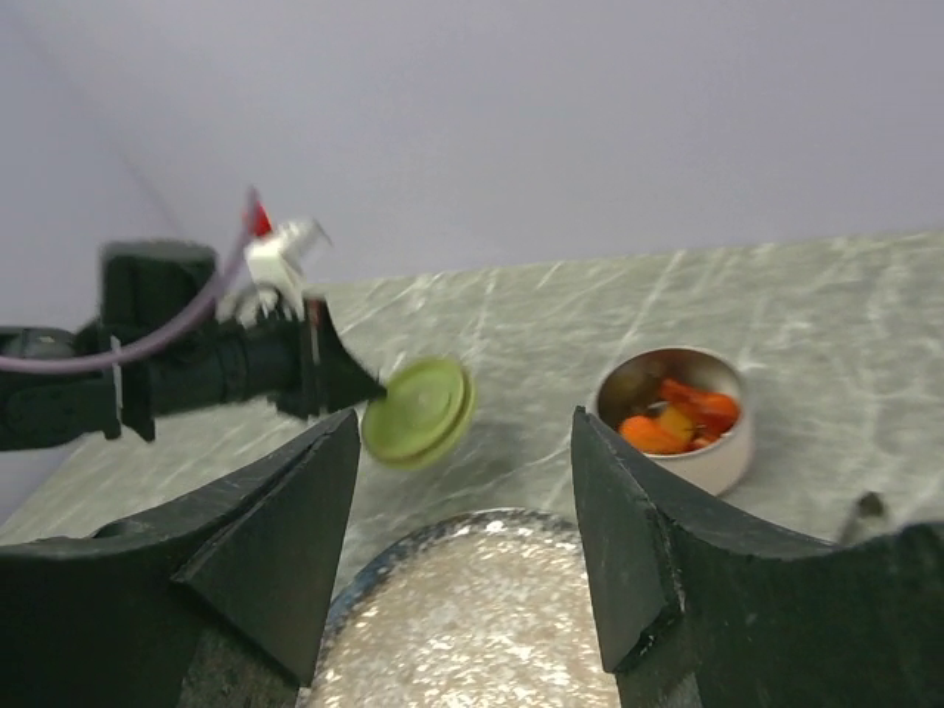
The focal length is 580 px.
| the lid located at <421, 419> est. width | 10.6 centimetres |
